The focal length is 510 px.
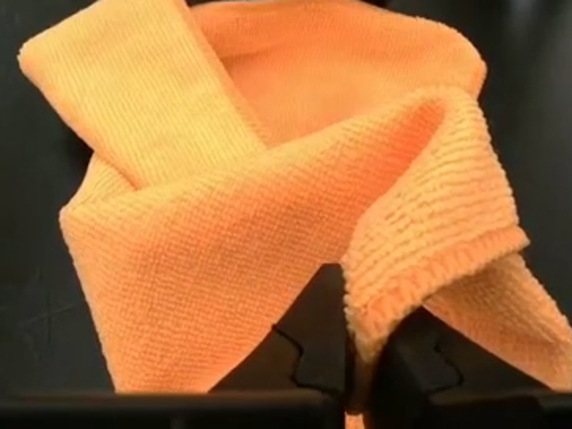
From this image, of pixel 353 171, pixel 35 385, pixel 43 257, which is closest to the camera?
pixel 353 171

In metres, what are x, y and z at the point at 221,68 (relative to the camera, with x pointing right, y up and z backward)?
(-0.024, 0.054, -0.189)

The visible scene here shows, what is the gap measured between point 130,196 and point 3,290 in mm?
73

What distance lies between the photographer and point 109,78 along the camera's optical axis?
0.20 m

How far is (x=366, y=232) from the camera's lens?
0.10 metres

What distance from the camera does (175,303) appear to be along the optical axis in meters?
0.14

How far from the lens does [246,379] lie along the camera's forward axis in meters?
0.06

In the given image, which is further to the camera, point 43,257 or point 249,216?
point 43,257

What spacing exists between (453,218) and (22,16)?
0.931ft

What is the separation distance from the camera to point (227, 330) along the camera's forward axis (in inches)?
5.65

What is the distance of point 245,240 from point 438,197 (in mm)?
61

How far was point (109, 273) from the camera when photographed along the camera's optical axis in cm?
14.3

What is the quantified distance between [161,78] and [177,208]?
0.242 ft

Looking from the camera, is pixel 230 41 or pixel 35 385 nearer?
pixel 35 385

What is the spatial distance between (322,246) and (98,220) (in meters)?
0.06

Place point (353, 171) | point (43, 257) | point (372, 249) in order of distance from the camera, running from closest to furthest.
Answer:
1. point (372, 249)
2. point (353, 171)
3. point (43, 257)

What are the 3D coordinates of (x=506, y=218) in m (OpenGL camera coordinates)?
(0.041, -0.001, -0.093)

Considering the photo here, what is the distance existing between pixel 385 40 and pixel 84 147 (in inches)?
5.50

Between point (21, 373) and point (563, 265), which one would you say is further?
point (563, 265)

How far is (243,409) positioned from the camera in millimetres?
36

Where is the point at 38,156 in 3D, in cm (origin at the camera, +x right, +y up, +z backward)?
(-10.6, 2.5, -22.0)

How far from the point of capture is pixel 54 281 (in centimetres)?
18.4

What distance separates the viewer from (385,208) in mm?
97
